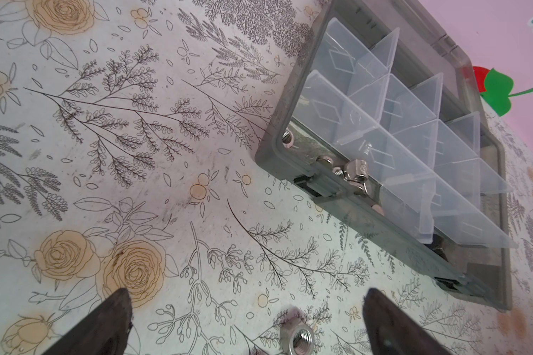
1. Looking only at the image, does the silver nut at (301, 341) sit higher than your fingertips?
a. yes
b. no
b. no
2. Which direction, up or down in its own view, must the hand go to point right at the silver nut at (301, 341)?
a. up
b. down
b. down
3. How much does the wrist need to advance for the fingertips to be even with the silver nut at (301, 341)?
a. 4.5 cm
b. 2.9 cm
a. 4.5 cm
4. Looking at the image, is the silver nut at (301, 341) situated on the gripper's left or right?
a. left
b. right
b. right
